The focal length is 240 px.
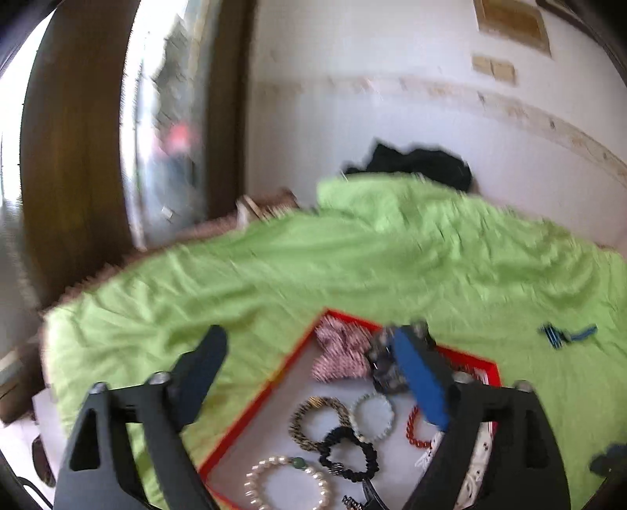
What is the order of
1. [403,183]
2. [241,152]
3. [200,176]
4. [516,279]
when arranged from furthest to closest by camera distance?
1. [241,152]
2. [200,176]
3. [403,183]
4. [516,279]

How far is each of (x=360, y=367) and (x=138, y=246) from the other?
2.879ft

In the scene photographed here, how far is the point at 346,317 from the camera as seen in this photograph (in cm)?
31.2

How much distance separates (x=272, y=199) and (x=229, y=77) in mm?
669

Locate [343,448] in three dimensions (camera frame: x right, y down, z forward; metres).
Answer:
(0.029, 0.174, 0.174)

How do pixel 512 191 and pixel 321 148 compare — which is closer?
pixel 512 191

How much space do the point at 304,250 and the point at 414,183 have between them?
355 mm

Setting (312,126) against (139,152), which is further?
(312,126)

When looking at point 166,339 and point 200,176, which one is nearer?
point 166,339

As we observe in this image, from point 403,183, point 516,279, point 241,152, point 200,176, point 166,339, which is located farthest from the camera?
point 241,152

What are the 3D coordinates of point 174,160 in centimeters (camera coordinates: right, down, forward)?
(-53.4, -39.4, 76.5)

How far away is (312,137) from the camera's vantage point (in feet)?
3.00

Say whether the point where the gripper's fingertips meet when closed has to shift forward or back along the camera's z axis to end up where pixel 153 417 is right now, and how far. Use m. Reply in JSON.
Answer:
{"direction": "back", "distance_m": 0.082}

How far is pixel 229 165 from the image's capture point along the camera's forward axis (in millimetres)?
1002

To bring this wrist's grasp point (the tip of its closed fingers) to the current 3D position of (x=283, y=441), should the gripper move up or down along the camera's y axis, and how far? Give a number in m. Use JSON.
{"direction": "down", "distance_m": 0.131}

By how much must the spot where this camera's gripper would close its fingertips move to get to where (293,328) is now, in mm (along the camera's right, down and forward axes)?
(-25, 54, 185)

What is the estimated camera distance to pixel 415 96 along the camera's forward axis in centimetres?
65.6

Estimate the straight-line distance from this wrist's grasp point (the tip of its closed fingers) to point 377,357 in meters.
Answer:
0.14

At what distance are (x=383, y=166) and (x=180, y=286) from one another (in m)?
0.63

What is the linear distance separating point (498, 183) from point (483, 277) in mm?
433

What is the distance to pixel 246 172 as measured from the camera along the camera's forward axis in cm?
111.7

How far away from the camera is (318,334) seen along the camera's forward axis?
284 mm

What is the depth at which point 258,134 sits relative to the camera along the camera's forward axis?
3.288 feet

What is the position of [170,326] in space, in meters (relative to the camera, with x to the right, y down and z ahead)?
(-0.178, 0.081, 0.259)

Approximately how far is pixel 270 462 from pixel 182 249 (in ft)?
1.36

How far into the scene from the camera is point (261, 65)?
0.84 m

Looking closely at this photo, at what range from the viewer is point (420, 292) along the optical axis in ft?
1.41
